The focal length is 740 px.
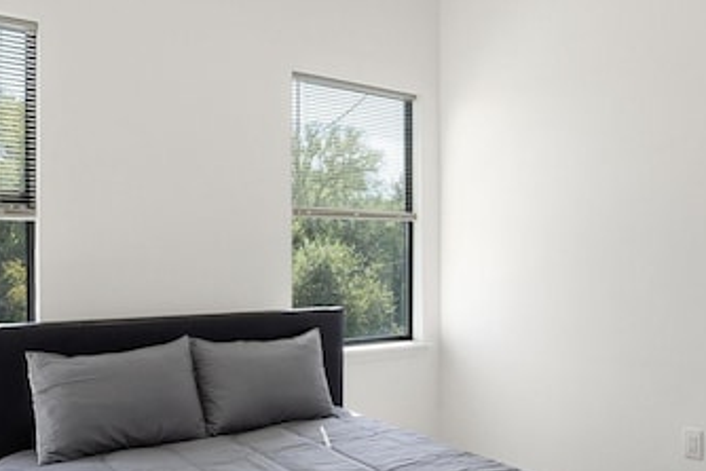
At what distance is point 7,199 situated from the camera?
3009 mm

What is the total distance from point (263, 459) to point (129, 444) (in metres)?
0.49

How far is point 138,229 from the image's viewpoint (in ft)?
10.5

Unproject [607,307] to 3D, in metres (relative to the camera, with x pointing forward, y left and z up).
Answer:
(3.32, -1.18, -0.33)

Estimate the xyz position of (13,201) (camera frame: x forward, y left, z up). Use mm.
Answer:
(3025, 1341, 131)

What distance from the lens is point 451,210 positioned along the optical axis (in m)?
4.22

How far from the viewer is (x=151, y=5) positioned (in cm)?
328

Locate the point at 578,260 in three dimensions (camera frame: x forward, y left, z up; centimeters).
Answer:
(346, -108, -12)

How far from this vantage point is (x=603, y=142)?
3.36 meters

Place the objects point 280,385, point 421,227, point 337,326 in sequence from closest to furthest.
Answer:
point 280,385
point 337,326
point 421,227

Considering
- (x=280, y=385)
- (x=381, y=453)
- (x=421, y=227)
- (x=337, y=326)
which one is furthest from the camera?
(x=421, y=227)

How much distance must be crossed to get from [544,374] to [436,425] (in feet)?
2.86

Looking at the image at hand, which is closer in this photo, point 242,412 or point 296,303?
point 242,412

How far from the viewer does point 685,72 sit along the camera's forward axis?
3.03 meters

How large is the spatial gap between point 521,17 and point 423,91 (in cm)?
71

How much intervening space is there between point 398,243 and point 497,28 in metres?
1.30

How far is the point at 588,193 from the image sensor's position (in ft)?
11.2

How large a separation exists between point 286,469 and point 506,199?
207 cm

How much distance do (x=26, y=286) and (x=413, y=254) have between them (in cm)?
207

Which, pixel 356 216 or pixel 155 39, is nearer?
pixel 155 39

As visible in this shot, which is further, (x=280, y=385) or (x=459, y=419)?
(x=459, y=419)

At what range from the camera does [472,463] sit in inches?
90.5

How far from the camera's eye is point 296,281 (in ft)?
12.4
